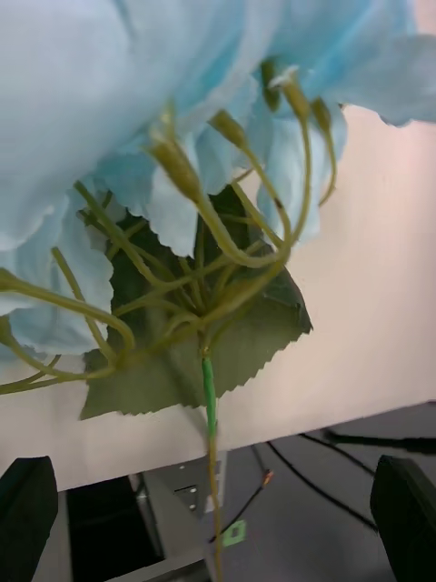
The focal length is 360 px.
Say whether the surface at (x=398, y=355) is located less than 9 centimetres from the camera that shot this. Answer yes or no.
no
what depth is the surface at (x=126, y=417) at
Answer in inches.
5 inches, roughly.
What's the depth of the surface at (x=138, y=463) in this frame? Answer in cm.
I'd say 14 centimetres.
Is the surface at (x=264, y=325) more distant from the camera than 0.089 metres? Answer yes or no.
yes
